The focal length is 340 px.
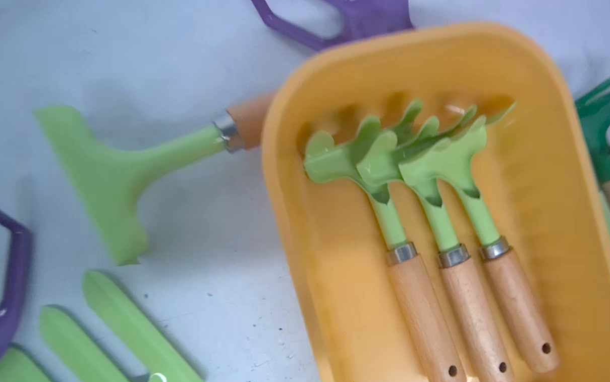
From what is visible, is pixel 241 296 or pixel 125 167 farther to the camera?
pixel 241 296

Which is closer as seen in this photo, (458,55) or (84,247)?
(458,55)

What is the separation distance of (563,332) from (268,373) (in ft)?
0.600

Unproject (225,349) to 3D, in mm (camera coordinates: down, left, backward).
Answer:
(87, 45, -201)

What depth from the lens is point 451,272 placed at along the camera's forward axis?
7.50 inches

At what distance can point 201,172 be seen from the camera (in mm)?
214

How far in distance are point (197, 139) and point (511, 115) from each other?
0.586 feet

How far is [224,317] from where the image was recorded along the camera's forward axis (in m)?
0.204

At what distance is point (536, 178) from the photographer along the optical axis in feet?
0.599

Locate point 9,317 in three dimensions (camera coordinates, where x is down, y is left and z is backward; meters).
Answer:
(0.062, 0.148, -0.198)

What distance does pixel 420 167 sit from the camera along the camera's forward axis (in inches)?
7.54

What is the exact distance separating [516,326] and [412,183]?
107 mm

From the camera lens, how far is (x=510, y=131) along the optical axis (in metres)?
0.196

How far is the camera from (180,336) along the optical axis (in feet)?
0.663

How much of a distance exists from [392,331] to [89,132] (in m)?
0.189

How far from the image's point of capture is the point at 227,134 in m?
0.191
